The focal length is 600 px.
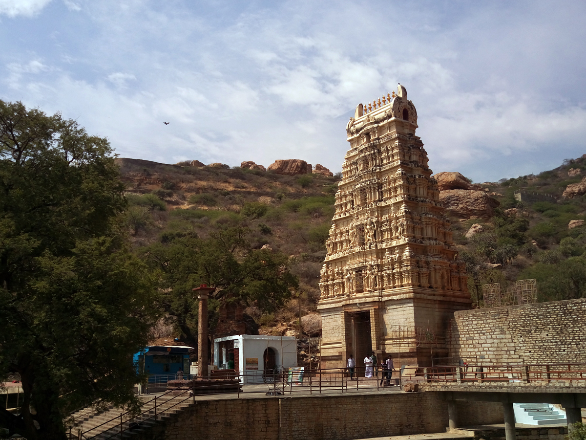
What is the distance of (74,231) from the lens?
1770cm

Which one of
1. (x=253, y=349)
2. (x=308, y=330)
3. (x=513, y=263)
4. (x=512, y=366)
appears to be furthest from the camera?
(x=513, y=263)

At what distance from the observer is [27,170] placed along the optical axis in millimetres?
17509

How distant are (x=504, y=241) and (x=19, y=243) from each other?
2019 inches

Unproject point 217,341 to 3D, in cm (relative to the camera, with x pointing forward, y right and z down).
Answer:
(2965, -372, 601)

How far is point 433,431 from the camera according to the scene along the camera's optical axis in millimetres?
21664

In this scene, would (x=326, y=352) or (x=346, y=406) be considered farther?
(x=326, y=352)

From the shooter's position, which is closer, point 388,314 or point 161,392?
point 161,392

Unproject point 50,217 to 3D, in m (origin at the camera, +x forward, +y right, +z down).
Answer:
(17.00, -6.96, -0.06)

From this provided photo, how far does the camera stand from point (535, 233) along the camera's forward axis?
62.9 meters

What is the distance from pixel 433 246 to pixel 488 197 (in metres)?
40.6

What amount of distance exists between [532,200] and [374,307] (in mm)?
58150

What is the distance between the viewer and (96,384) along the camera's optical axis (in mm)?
15573

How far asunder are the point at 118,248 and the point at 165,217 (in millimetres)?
60207

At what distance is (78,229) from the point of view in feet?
59.2

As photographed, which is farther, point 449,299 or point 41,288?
point 449,299

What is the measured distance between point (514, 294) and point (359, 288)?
8.40 metres

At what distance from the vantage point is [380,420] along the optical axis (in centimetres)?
2058

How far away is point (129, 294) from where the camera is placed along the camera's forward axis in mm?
16231

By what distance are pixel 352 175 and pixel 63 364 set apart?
20.5 m

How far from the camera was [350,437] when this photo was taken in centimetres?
1994

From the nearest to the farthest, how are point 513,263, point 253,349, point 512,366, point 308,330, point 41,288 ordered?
point 41,288 < point 512,366 < point 253,349 < point 308,330 < point 513,263

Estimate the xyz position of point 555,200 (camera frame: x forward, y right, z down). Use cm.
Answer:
(8038, 3413, -257)
